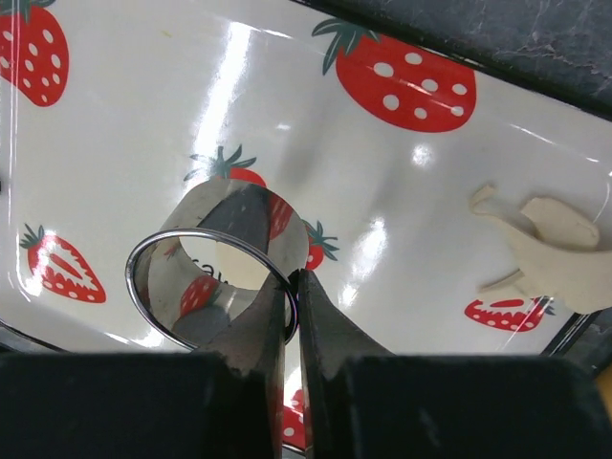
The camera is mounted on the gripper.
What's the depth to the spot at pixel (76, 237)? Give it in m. Approximately 0.261 m
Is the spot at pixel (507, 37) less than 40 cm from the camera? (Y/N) Y
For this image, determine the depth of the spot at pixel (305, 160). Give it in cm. Approximately 21.6 cm
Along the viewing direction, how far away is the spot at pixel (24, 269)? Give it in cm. Approximately 27.9 cm
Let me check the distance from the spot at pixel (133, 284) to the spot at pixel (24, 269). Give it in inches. Approximately 7.5 in
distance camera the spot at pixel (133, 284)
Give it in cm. Approximately 14.3 cm
